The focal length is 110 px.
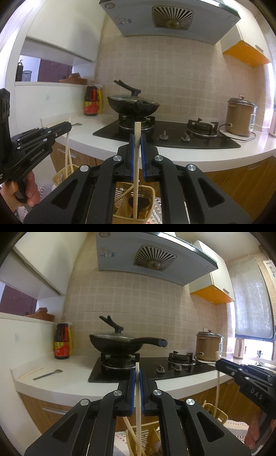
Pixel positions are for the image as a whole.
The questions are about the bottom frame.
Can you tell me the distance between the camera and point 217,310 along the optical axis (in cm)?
109.9

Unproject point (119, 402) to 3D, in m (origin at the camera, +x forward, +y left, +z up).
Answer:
(0.075, 0.014, -0.045)

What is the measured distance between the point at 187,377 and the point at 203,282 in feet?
3.053

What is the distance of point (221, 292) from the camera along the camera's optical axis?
72.2cm

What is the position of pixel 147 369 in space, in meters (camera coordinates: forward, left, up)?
(0.533, -0.052, -0.118)

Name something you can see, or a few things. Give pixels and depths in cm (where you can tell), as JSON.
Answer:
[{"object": "metal spoon", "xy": [49, 373], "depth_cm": 32.5}, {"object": "sauce bottle", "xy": [61, 341], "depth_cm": 56.5}, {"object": "beige plastic basket", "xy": [149, 430], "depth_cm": 13.9}, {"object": "kitchen counter", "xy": [72, 385], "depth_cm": 29.2}, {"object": "pale chopstick", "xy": [138, 404]}, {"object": "lidded black wok", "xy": [117, 342], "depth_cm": 45.4}]

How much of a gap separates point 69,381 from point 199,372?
0.596 m

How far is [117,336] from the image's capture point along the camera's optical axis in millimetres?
464

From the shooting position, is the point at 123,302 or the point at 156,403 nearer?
the point at 156,403

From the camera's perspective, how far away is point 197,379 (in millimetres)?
394

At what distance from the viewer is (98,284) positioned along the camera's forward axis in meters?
0.753

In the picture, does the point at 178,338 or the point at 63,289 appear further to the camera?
the point at 178,338

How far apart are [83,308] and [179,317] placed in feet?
2.891

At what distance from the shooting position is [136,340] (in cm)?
41.3

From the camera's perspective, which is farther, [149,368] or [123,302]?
[123,302]

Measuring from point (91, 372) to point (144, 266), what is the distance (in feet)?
2.905

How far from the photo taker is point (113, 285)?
2.585 feet

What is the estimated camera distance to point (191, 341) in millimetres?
1047
